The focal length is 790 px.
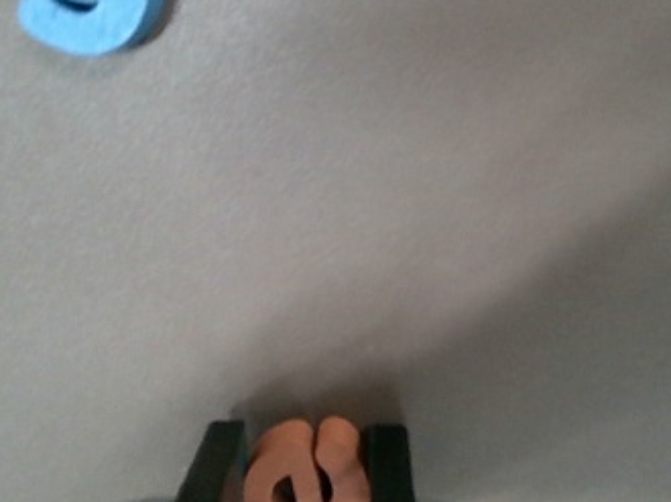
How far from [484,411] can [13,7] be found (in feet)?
0.389

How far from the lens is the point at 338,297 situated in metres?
0.154

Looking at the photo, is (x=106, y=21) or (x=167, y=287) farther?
(x=167, y=287)

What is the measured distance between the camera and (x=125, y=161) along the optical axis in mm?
152

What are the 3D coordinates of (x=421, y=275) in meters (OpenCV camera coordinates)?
(0.016, 0.004, 0.150)

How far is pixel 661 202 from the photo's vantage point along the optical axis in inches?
5.44

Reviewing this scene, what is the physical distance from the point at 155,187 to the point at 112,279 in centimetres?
2.2

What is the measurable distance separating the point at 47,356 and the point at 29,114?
0.167 ft

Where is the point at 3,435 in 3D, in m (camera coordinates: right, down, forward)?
(-0.072, 0.040, 0.176)

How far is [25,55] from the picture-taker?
0.148 meters

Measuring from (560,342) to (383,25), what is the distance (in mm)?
68

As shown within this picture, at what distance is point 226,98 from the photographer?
145 millimetres

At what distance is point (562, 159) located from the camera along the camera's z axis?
13.8 centimetres

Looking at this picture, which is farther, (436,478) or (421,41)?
(436,478)

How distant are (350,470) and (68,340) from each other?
0.211 ft

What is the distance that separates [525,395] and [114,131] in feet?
0.308

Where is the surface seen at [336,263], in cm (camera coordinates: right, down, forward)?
(0.0, 0.2, 15.2)

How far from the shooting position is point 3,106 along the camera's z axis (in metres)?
0.152

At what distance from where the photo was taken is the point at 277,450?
15.2cm

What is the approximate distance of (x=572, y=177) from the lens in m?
0.139
